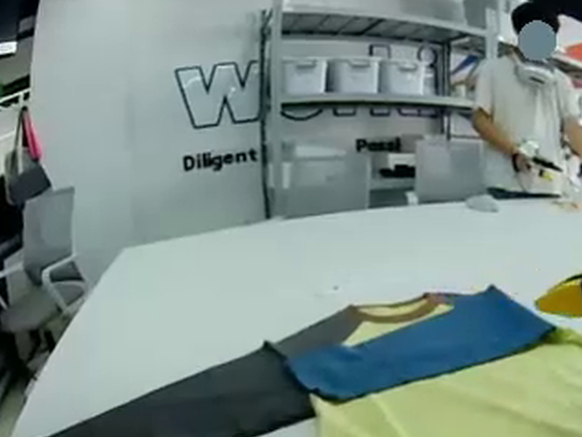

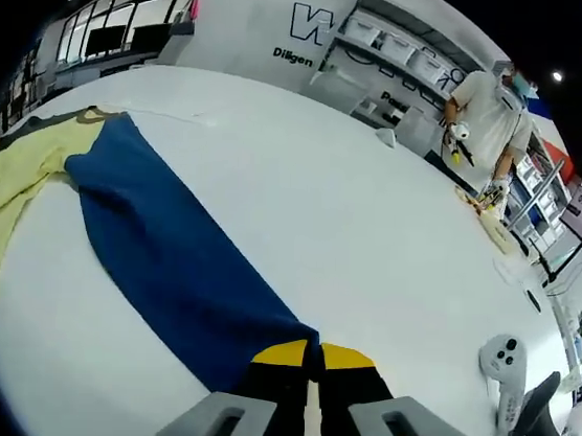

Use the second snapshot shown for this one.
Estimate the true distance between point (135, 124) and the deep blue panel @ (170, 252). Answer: About 0.9 feet
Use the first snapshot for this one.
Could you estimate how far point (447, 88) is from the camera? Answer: About 9.6 feet
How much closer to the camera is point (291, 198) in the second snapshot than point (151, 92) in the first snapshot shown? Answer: 7.5 feet
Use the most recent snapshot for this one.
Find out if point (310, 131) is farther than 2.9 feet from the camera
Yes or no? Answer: No
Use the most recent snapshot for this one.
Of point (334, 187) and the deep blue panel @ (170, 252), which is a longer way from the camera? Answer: Point (334, 187)
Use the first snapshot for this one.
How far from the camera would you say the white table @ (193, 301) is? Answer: About 2.1 feet
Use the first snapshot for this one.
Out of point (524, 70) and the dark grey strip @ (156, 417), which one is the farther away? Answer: Point (524, 70)
